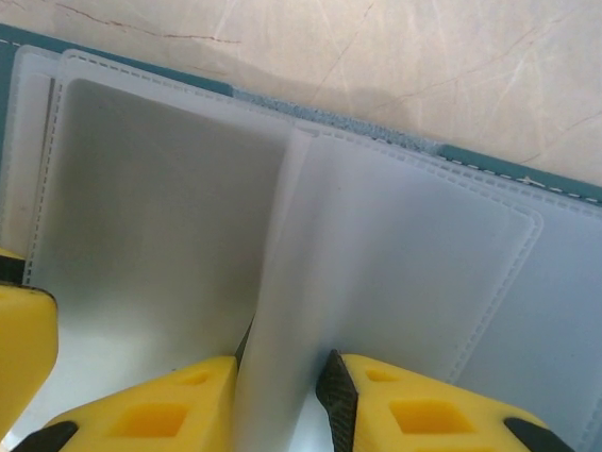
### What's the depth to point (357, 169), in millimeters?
Around 76 mm.

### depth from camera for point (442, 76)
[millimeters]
Around 80 mm.

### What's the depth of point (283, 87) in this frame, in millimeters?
Around 86 mm.

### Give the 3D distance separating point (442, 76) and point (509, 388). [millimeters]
Around 62 mm.

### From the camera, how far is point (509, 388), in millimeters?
Around 83 mm.

